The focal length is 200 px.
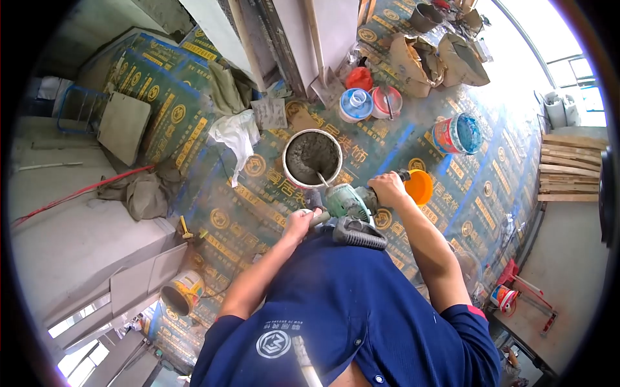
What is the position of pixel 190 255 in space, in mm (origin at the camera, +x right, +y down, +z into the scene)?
(-1019, 482, 1384)

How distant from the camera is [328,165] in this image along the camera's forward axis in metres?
1.082

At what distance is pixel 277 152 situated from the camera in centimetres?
132.4

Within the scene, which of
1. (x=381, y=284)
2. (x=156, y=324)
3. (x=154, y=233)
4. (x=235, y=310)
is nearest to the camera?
(x=381, y=284)

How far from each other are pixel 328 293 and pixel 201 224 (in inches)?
57.66

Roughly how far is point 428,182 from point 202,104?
1.764 metres

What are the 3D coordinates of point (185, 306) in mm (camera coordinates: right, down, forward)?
(-934, 799, 1071)

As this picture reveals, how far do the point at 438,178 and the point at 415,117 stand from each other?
20.69 inches

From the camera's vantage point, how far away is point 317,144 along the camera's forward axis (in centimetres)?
105.3

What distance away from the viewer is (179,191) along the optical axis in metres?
1.372

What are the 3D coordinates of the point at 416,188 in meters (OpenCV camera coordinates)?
(0.728, -0.066, 1.259)

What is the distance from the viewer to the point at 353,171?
53.31 inches

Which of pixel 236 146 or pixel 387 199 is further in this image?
pixel 236 146

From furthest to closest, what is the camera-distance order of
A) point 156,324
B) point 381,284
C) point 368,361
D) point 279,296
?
point 156,324
point 279,296
point 381,284
point 368,361

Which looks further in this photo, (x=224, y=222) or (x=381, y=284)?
(x=224, y=222)

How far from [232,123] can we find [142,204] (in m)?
0.913

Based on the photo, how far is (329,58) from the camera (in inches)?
38.94

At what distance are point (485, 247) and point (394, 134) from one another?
159.6 cm

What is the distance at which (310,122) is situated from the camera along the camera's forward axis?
51.69 inches

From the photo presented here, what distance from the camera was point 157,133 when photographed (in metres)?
1.257

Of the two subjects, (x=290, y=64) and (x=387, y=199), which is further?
(x=290, y=64)

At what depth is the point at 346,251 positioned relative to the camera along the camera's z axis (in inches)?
15.98

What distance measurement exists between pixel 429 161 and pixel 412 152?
0.175m
